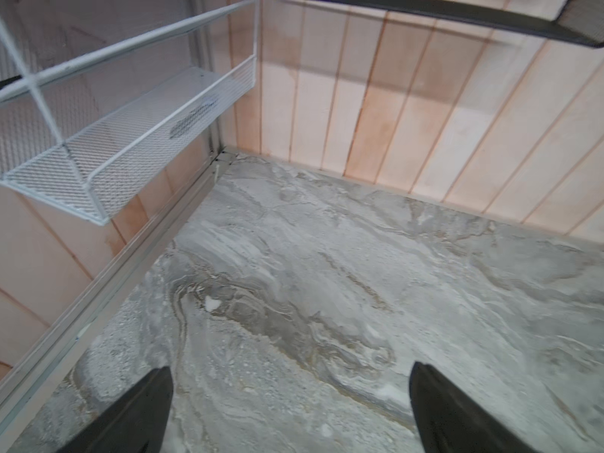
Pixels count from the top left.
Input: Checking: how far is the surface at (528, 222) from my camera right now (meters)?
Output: 0.482
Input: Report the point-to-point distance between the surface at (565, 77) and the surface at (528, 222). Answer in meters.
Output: 0.228
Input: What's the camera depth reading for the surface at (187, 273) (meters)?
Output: 0.326
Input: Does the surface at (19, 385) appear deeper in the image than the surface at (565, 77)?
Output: no
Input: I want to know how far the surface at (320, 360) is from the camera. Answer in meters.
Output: 0.278
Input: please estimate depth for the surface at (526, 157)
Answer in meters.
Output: 0.422
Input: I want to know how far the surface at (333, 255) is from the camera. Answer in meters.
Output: 0.373
